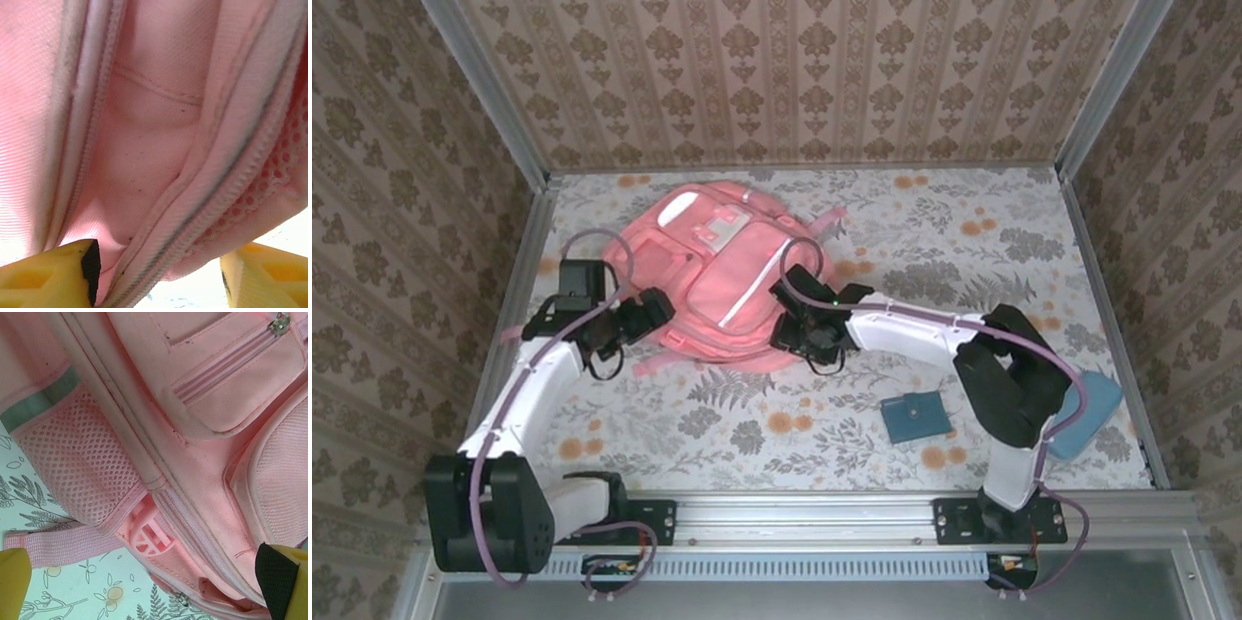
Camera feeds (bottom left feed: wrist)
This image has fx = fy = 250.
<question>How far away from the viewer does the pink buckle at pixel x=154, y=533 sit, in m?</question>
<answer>0.162 meters</answer>
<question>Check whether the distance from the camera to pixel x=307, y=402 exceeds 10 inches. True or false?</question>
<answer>False</answer>
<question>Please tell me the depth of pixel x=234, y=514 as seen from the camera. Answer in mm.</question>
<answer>167 millimeters</answer>
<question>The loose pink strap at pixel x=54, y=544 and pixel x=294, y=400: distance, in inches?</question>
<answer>7.5 inches</answer>
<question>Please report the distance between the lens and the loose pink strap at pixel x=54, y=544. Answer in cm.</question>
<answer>17.9 centimeters</answer>
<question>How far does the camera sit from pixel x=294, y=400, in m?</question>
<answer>0.163 meters</answer>
